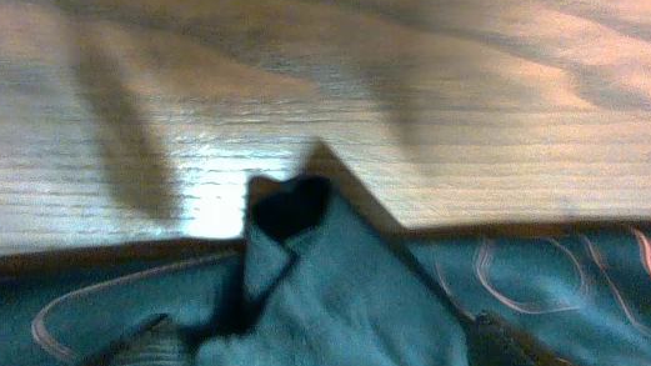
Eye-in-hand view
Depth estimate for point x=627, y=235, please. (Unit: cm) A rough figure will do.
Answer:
15
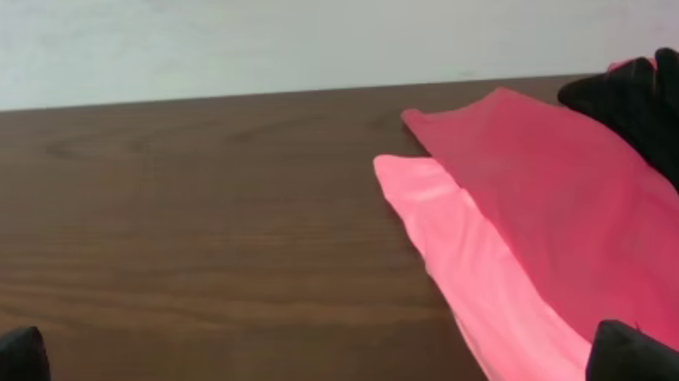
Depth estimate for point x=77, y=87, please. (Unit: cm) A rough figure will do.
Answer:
62
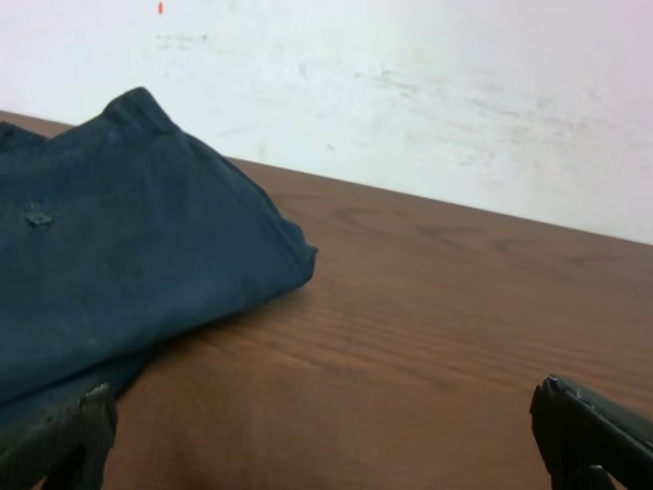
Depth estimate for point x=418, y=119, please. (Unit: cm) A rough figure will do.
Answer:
57
